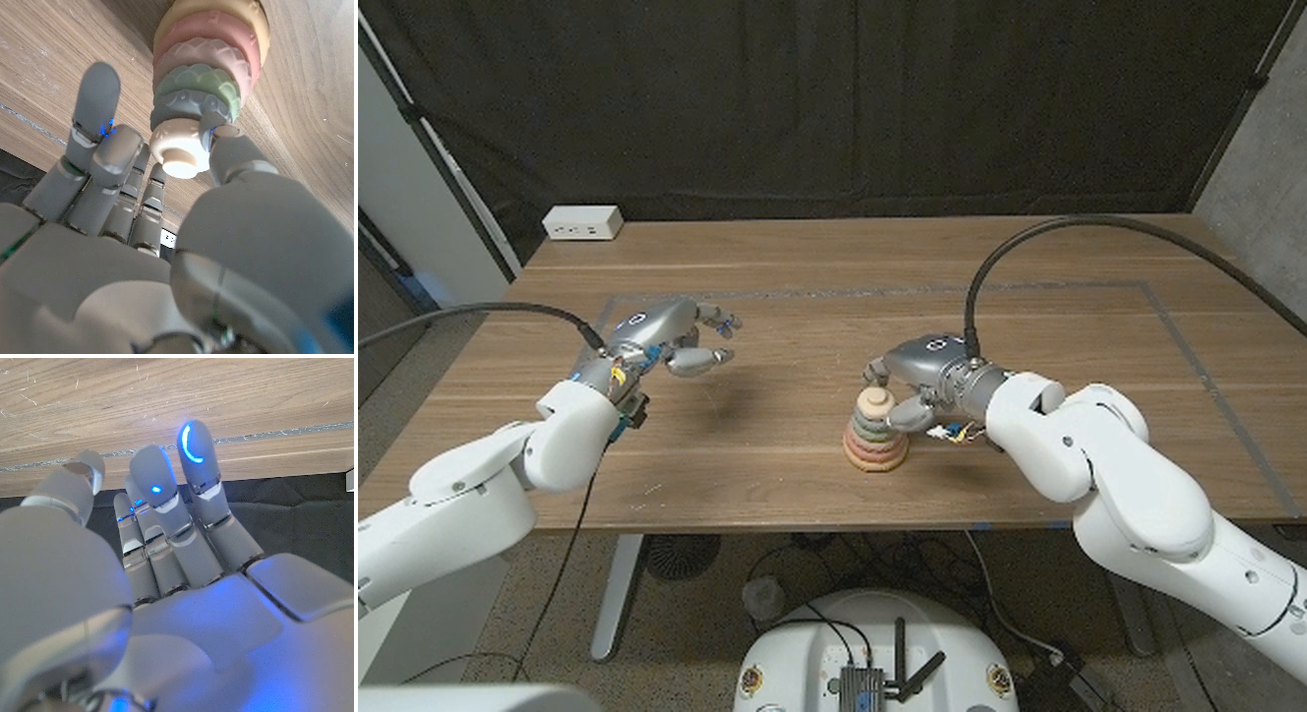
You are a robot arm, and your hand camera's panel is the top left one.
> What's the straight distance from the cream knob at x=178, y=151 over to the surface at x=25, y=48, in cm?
The distance is about 23.7 cm.
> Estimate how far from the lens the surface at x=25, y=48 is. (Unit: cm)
Looks like 23.3 cm.
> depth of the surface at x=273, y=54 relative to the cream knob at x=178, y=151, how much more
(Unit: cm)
6.9 cm farther.
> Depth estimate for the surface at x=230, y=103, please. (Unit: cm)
15.9 cm or so.
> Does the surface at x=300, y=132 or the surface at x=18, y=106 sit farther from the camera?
The surface at x=18, y=106 is the more distant one.
